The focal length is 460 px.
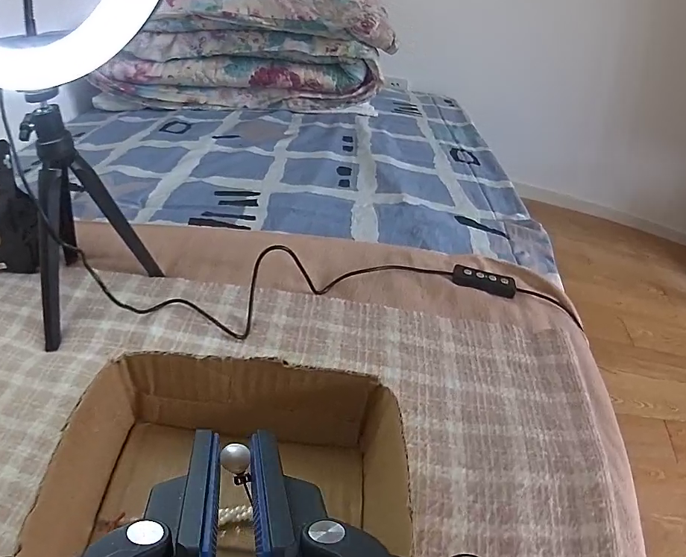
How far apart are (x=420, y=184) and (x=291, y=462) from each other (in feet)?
1.767

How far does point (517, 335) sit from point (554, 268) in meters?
0.203

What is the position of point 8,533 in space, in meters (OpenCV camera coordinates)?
(-0.191, 0.151, 0.186)

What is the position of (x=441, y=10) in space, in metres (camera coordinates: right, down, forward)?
(0.352, -0.832, 1.248)

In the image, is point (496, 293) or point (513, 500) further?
point (496, 293)

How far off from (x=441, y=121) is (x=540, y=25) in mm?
625

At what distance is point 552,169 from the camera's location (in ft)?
4.900

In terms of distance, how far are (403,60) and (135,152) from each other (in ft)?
3.186

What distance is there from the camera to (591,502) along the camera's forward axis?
9.90 inches

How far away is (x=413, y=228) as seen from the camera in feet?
1.879

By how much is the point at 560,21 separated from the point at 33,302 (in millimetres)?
1586

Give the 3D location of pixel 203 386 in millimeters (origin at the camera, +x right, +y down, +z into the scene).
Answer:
(-81, 64, 257)

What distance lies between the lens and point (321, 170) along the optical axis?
0.710 meters

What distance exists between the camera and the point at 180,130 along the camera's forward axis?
83.8 cm

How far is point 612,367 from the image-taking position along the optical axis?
0.887 meters

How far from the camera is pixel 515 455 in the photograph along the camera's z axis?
28.8 cm

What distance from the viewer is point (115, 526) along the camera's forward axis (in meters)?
0.204

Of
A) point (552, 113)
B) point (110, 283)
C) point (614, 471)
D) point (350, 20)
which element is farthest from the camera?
point (552, 113)

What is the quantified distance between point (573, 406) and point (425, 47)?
129.5 centimetres

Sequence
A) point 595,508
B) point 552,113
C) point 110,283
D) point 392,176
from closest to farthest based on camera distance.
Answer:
point 595,508
point 110,283
point 392,176
point 552,113

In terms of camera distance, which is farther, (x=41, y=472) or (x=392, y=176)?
(x=392, y=176)

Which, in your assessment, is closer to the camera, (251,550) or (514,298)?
(251,550)

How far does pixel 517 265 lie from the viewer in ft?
1.769
